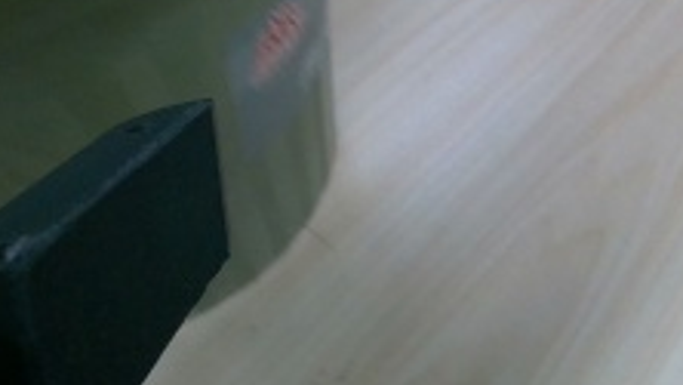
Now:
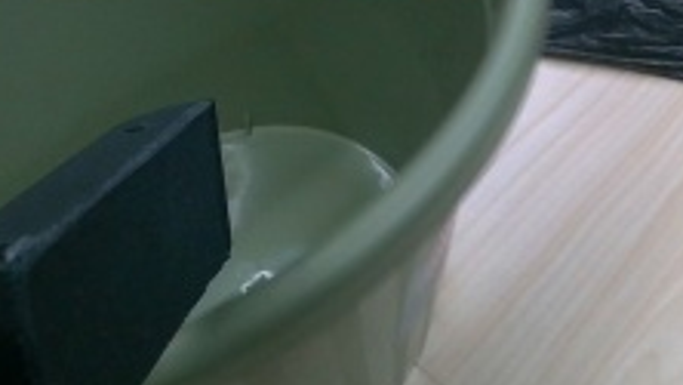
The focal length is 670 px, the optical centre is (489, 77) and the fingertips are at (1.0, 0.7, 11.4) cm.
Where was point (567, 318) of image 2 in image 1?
[464, 185]
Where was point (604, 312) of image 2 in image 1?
[502, 180]
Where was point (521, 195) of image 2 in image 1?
[428, 74]
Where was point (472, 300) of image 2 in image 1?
[368, 166]
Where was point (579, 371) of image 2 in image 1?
[472, 232]
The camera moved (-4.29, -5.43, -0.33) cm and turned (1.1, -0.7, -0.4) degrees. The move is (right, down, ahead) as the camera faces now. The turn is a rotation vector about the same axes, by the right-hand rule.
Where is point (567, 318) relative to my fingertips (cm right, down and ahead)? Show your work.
Same point in image 1: (464, 185)
Lens distortion: small
Corrected for the turn = (464, 185) rotated by (-1.1, 0.7, 0.4) degrees = (471, 198)
Shift in y = 198 − 318 = -120 px
Pixels from centre = 198 − 77 = 121 px
Depth = (focal length × move down − pixels from centre × move ahead) ÷ shift = (670 × (-5.43) − 121 × (-0.33)) ÷ (-120) = (-3638.1 − (-39.93)) ÷ (-120) = -3598.17 ÷ (-120) = 30.0 cm
Right of the camera = (x − centre x) × depth ÷ focal length = (567 − 489) × 30.0 ÷ 670 = 3.5 cm
Down from the camera = (y − centre y) × depth ÷ focal length = (318 − 77) × 30.0 ÷ 670 = 10.8 cm
Offset = (right, down, depth) − fingertips = (3.5, 10.8, 30.0) − (1.0, 0.7, 11.4) = (2.5, 10.1, 18.6) cm
Between the fingers? no
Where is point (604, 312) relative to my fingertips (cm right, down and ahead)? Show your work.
Same point in image 1: (502, 180)
Lens distortion: small
Corrected for the turn = (502, 180) rotated by (-1.1, 0.7, 0.4) degrees = (509, 193)
Shift in y = 193 − 312 = -119 px
Pixels from centre = 193 − 77 = 116 px
Depth = (focal length × move down − pixels from centre × move ahead) ÷ shift = (670 × (-5.43) − 116 × (-0.33)) ÷ (-119) = (-3638.1 − (-38.28)) ÷ (-119) = -3599.82 ÷ (-119) = 30.3 cm
Right of the camera = (x − centre x) × depth ÷ focal length = (604 − 489) × 30.3 ÷ 670 = 5.2 cm
Down from the camera = (y − centre y) × depth ÷ focal length = (312 − 77) × 30.3 ÷ 670 = 10.6 cm
Offset = (right, down, depth) − fingertips = (5.2, 10.6, 30.3) − (1.0, 0.7, 11.4) = (4.2, 9.9, 18.9) cm
Between the fingers? no
